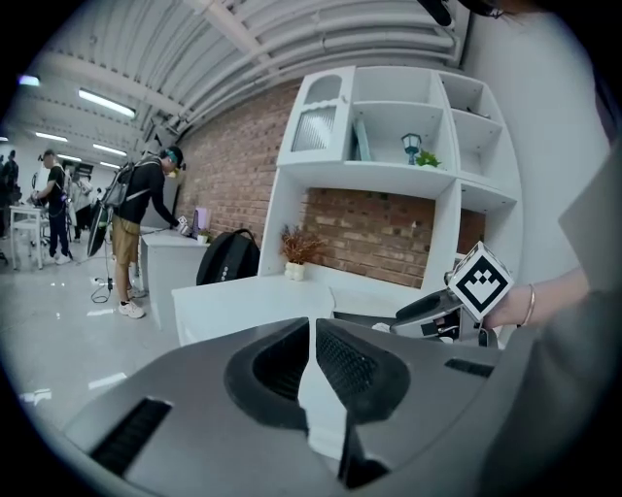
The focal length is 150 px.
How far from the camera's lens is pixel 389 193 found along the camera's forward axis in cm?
70.4

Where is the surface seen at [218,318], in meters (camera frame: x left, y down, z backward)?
(0.213, 0.164, -0.279)

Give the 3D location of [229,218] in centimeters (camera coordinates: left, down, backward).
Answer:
(73.0, -24.6, -118.7)

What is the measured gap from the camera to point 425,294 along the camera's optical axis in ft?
1.629

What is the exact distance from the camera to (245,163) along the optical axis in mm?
1135

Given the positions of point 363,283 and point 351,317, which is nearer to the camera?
point 351,317

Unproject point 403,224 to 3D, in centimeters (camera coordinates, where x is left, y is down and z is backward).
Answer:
(-46.6, -11.2, -67.6)

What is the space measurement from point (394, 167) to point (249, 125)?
4.904 feet

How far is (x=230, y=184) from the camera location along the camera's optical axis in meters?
1.201

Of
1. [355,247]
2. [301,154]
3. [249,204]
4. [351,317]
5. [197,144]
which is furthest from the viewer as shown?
[197,144]

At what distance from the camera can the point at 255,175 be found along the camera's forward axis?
1083 mm

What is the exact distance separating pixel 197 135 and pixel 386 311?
3.089m

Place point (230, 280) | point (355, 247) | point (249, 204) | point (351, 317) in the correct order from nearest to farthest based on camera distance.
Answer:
point (351, 317)
point (230, 280)
point (355, 247)
point (249, 204)

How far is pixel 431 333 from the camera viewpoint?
6.36 inches

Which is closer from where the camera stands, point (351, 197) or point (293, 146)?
point (293, 146)

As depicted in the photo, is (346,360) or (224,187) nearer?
(346,360)

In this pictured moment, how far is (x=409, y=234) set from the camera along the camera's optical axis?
66.4 cm

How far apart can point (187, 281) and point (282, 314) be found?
1176mm

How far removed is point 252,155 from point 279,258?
3.275 ft

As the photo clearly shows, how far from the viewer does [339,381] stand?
0.073 meters

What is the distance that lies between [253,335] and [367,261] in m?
0.744

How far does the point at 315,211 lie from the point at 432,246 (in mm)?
636

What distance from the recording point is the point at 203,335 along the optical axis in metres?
0.222
